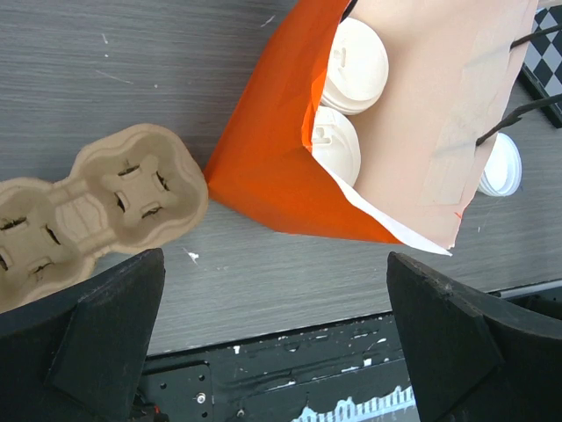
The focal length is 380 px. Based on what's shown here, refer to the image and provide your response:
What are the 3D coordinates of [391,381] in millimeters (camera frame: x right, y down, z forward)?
(147, 226, 501)

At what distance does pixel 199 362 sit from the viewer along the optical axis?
413 mm

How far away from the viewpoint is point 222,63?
0.437 m

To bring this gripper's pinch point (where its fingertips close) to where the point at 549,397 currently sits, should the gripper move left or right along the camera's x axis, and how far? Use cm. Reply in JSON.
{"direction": "right", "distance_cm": 4.6}

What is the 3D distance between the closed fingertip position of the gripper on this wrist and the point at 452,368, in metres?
0.075

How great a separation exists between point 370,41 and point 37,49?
324 mm

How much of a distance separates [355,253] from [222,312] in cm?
18.4

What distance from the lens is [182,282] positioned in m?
0.413

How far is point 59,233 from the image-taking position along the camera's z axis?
320 millimetres

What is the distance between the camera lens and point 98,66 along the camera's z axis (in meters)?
0.390

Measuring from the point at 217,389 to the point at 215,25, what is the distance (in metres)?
0.413

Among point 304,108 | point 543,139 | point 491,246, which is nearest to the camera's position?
point 304,108

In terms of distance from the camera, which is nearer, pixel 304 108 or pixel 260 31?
pixel 304 108

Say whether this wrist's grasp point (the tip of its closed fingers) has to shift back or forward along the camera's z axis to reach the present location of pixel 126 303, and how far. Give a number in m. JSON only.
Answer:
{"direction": "back", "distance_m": 0.036}

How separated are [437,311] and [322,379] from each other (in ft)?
1.338

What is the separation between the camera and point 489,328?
0.078 metres

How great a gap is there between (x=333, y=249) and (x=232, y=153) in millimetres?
209

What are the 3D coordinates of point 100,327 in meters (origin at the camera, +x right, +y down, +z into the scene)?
(-0.046, 0.030, 0.097)

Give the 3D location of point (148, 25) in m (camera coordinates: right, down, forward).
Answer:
(-0.143, -0.200, 0.409)

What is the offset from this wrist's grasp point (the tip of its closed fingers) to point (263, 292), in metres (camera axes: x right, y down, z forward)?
(-0.018, 0.077, 0.297)

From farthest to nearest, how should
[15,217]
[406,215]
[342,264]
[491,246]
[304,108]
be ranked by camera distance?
[491,246] > [342,264] > [15,217] > [406,215] > [304,108]

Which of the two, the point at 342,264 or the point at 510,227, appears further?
the point at 510,227

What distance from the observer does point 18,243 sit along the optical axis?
0.332 m

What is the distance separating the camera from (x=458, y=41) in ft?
0.950

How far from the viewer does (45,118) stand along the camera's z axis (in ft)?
1.219

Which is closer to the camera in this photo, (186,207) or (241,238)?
(186,207)

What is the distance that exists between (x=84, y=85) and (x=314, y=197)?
29.0 cm
